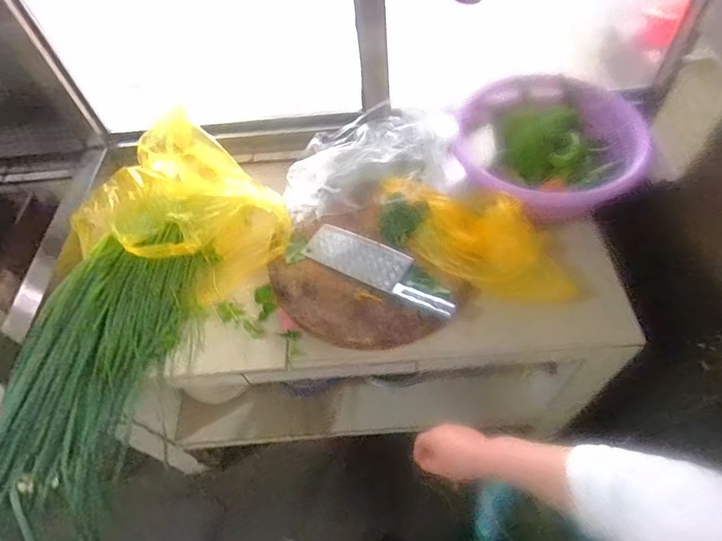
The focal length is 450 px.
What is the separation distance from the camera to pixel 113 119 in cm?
104.6

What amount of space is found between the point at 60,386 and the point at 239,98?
28.13 inches

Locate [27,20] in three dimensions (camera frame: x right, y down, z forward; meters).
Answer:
(-0.610, -0.459, 0.850)

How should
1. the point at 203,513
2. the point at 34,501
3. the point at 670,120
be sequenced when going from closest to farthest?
the point at 34,501, the point at 670,120, the point at 203,513

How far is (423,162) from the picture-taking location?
913 mm

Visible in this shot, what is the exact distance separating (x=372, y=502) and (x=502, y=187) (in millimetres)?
994

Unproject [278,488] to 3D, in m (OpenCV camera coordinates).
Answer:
(-0.237, 0.635, 1.316)

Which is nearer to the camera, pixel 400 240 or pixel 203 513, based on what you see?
pixel 400 240

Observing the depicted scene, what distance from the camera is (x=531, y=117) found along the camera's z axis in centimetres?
81.1

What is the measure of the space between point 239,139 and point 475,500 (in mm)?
1012

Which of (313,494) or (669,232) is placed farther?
(313,494)

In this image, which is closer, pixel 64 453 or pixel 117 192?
pixel 64 453

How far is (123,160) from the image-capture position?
108.4 cm

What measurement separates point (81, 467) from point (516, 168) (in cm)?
90.3

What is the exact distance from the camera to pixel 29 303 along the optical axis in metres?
0.89

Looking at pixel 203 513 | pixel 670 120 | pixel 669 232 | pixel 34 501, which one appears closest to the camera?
pixel 34 501

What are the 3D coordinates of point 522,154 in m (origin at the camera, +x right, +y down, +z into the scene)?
(0.311, -0.224, 0.851)

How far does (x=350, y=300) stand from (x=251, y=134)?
531mm

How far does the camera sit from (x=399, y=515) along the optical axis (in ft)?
4.23

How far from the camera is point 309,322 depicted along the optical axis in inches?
29.94

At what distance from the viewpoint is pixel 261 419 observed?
1.14 meters

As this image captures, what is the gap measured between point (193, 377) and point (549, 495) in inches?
22.63

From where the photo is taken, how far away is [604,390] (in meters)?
0.88
